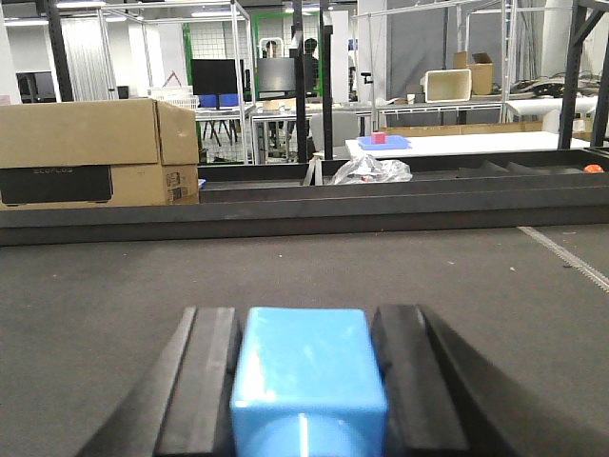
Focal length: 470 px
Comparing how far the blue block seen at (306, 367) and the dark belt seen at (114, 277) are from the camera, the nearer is the blue block.
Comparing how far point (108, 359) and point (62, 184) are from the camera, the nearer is point (108, 359).
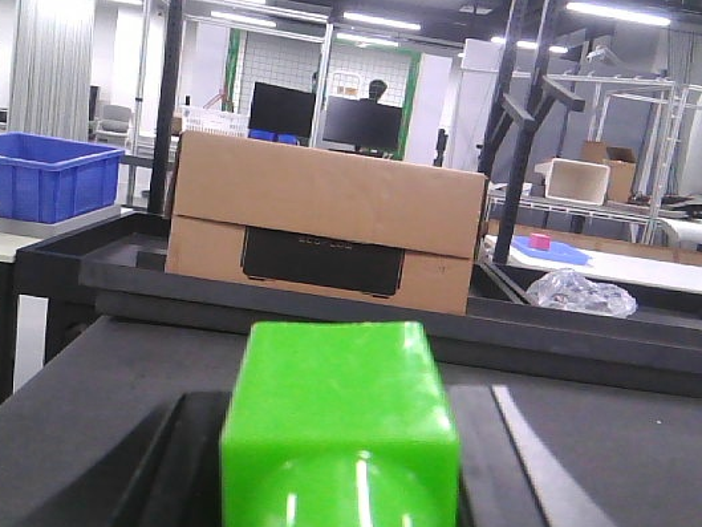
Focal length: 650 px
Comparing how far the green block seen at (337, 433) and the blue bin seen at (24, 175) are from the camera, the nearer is the green block.
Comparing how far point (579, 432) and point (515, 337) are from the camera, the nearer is point (579, 432).
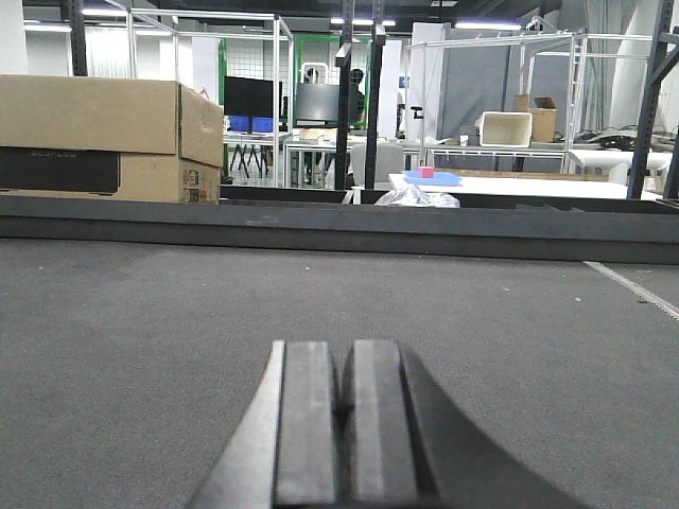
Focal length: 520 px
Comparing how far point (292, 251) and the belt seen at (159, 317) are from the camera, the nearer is the belt seen at (159, 317).
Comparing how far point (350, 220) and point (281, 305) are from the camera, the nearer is point (281, 305).
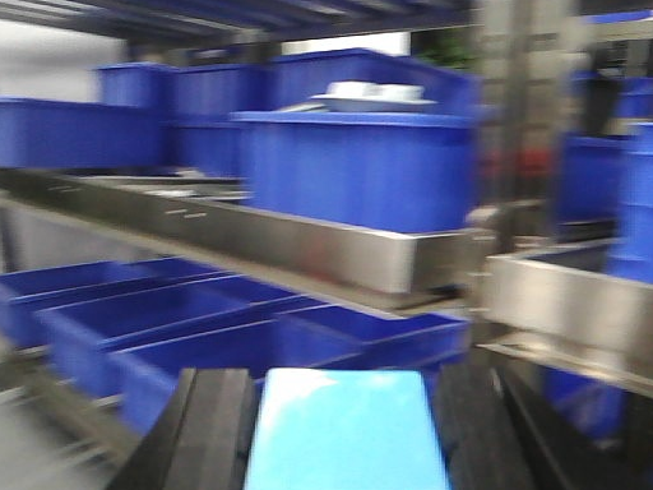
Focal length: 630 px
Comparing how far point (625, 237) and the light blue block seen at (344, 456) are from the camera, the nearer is the light blue block seen at (344, 456).
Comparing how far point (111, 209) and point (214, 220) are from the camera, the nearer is point (214, 220).
